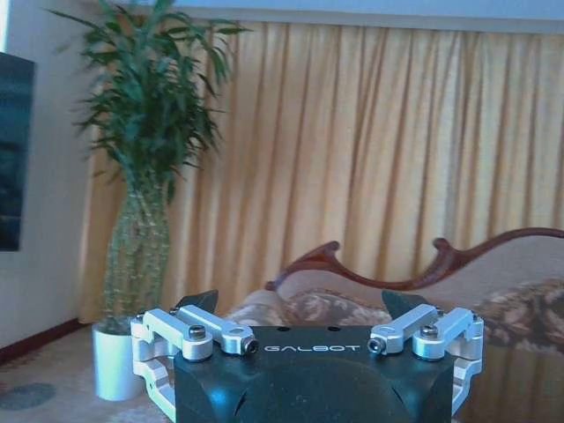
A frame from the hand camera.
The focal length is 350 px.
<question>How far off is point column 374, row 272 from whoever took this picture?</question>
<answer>2.372 m</answer>
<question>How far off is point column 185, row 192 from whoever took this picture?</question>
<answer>2.485 m</answer>
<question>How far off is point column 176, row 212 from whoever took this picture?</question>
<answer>2.496 m</answer>
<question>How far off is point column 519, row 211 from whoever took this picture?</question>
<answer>2.306 m</answer>
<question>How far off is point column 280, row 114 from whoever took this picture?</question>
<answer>2.447 m</answer>
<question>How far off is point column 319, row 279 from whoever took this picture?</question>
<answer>1.812 m</answer>
